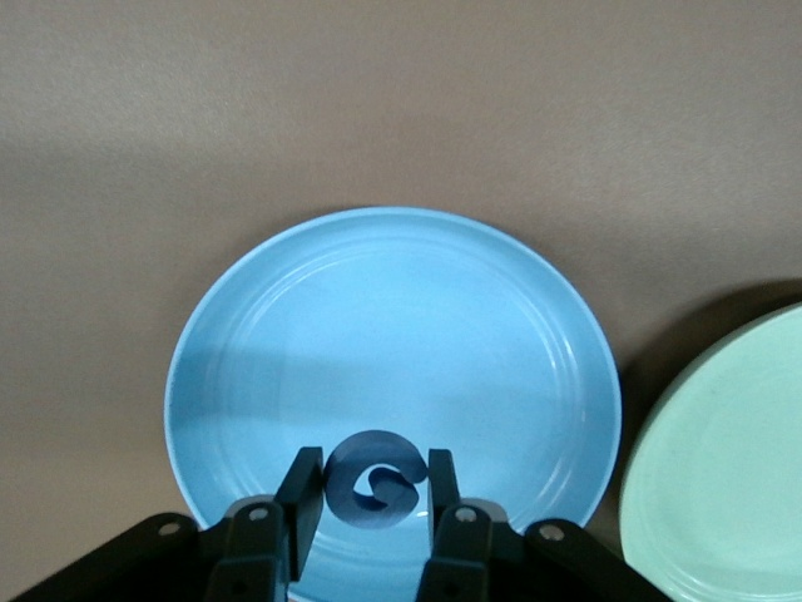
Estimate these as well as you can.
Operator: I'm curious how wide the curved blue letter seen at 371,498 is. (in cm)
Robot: 3cm
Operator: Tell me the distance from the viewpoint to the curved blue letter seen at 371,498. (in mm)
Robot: 155mm
